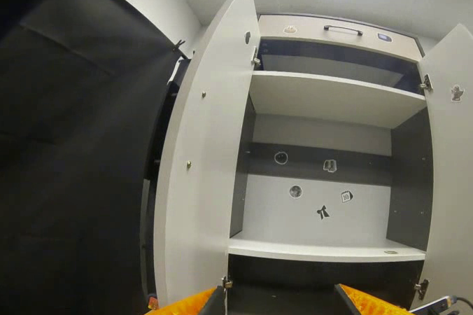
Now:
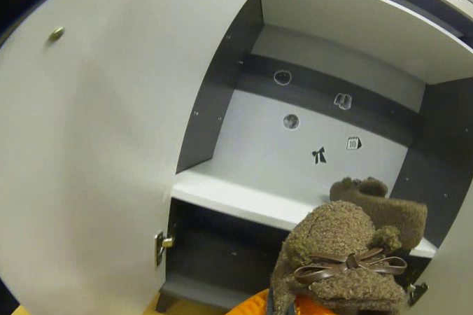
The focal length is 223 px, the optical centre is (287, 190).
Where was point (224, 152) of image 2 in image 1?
[250, 224]
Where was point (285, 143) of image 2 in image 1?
[295, 208]
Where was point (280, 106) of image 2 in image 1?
[284, 181]
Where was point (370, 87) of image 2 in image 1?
[346, 149]
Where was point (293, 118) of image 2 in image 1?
[296, 188]
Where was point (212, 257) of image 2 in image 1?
[259, 299]
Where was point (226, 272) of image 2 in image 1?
[272, 307]
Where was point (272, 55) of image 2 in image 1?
[269, 141]
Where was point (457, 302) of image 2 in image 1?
[455, 283]
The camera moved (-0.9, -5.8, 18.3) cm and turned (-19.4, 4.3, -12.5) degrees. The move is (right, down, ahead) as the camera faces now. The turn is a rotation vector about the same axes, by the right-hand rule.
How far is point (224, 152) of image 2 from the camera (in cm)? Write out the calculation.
Same point in image 1: (250, 224)
Lens distortion: too large to triangulate
Depth by eye ≈ 58.2 cm
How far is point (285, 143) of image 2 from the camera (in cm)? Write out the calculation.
Same point in image 1: (295, 208)
Lens distortion: too large to triangulate
Depth by eye ≈ 57.9 cm
